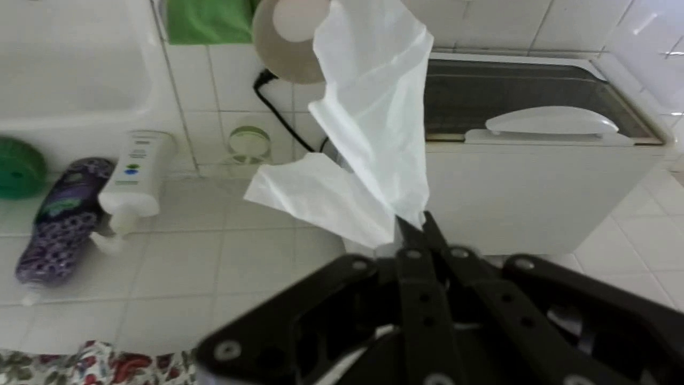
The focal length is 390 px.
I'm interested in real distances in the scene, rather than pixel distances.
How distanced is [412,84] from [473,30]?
1.422 feet

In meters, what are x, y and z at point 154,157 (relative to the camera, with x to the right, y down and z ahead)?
(-0.275, -0.052, 0.572)

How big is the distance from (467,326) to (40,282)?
1.999 feet

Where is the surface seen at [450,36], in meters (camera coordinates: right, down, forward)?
(0.144, -0.212, 0.529)

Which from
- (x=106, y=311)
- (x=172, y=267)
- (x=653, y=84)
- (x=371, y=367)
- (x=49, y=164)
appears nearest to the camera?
(x=371, y=367)

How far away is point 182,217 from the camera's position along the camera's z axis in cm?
63.0

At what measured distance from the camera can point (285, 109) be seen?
1.945ft

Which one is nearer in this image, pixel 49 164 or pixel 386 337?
pixel 386 337

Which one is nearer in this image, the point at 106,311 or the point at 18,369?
the point at 18,369

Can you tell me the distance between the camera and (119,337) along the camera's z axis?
1.640 ft

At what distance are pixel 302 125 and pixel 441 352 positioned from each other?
22.23 inches

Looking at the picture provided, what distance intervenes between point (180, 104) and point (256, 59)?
0.14 metres

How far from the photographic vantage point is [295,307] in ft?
0.33

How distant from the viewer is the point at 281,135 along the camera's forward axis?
629 mm

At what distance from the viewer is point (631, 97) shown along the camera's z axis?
0.48 meters

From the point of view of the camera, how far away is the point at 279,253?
1.958 feet

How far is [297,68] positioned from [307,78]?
18 millimetres

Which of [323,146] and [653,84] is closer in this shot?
[653,84]

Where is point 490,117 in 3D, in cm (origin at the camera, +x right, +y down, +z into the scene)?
(16.2, -8.4, 43.1)

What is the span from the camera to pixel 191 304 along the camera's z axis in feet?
1.75

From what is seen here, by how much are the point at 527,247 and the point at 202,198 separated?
516 millimetres

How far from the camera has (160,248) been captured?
0.59 metres

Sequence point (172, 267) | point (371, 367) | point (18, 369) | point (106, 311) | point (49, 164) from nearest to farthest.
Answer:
point (371, 367) < point (18, 369) < point (106, 311) < point (172, 267) < point (49, 164)
